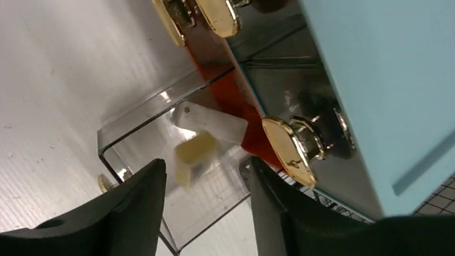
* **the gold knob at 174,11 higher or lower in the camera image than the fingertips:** higher
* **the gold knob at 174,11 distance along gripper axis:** 84 mm
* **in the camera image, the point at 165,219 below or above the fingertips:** below
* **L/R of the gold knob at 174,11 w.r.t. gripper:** left
